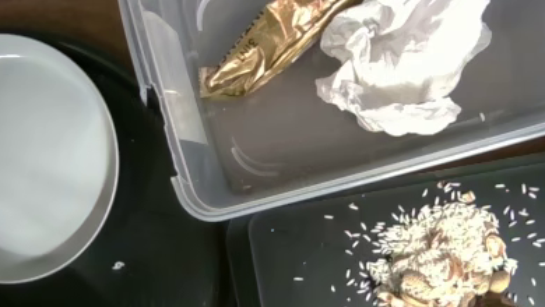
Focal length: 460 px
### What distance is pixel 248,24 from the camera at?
341 millimetres

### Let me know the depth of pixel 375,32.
297 millimetres

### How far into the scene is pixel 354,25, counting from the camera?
305 millimetres

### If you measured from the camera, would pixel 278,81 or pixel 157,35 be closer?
Pixel 157,35

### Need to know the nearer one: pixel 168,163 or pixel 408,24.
Pixel 408,24

